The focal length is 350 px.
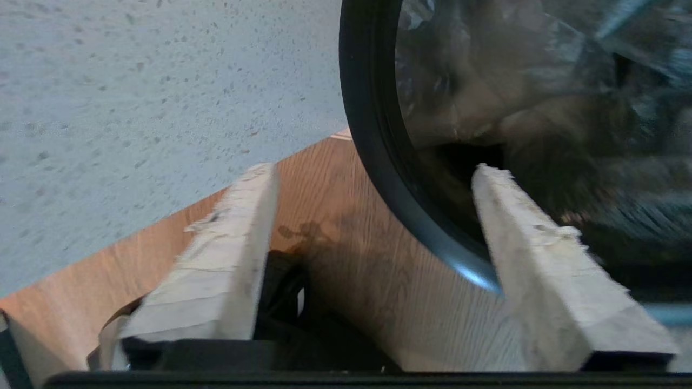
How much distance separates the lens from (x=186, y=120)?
22.1 cm

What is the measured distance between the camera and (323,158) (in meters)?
0.54

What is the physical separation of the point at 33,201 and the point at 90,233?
0.03 m

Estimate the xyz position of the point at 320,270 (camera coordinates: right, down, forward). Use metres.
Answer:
(-0.047, 0.129, 0.616)

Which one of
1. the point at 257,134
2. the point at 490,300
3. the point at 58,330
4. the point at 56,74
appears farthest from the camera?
the point at 58,330

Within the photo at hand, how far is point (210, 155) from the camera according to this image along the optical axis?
249mm

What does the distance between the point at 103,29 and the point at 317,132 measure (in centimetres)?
24.2

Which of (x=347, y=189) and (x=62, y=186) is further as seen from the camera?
(x=347, y=189)

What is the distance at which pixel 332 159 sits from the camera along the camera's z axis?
533 mm

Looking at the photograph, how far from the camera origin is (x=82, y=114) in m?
0.17

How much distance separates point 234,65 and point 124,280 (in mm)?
866

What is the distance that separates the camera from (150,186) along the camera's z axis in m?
0.21

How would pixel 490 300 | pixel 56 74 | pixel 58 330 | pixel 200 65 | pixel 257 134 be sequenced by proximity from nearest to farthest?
pixel 56 74 < pixel 200 65 < pixel 257 134 < pixel 490 300 < pixel 58 330

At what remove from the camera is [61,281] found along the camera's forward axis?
100.1cm

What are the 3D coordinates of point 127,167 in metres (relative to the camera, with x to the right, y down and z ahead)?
(-0.122, -0.017, 0.193)

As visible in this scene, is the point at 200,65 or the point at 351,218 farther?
the point at 351,218

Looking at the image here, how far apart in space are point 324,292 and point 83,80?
52.4 cm

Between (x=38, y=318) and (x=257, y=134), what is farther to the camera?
(x=38, y=318)

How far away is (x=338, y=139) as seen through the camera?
51.9 cm

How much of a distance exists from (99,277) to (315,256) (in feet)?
2.29

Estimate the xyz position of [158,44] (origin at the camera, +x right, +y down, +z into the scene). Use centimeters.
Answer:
(-10.4, -8.5, 19.1)

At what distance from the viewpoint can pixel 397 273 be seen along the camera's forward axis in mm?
556

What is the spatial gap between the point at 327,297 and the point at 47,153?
0.53 meters
